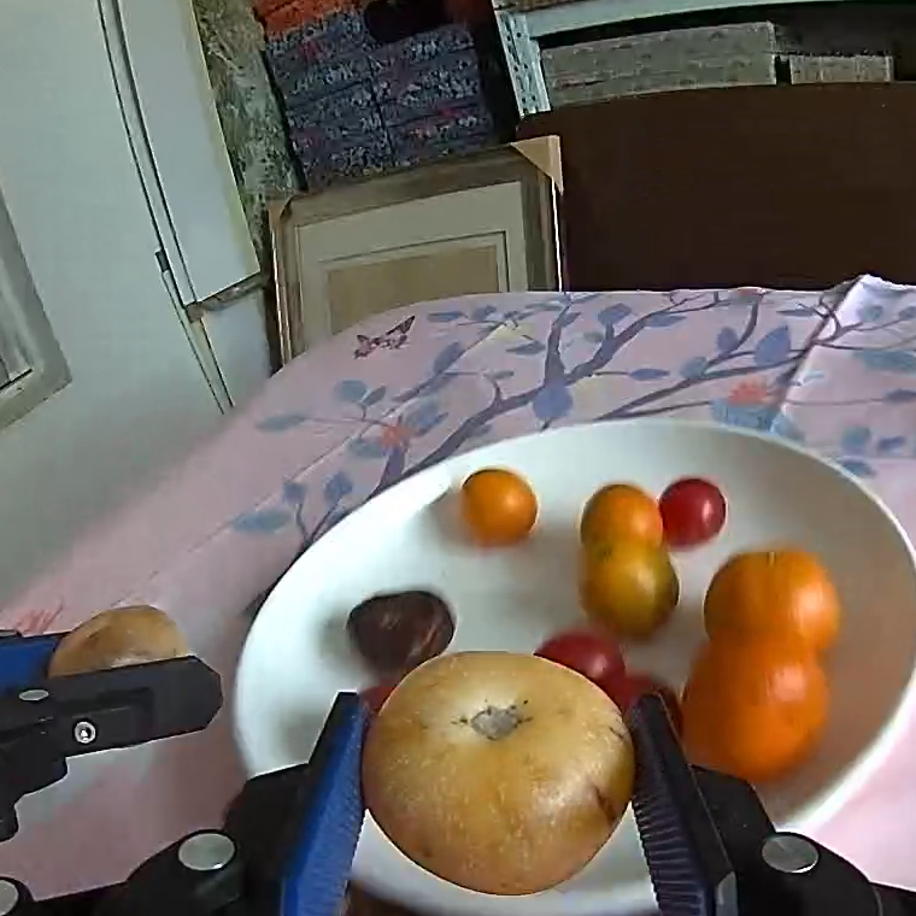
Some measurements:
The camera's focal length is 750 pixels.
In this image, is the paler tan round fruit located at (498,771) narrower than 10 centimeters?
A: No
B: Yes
B
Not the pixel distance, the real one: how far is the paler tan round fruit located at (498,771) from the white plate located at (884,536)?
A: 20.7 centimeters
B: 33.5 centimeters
A
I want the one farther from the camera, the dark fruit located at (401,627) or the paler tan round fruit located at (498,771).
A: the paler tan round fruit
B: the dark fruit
B
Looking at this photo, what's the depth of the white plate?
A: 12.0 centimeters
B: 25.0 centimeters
B
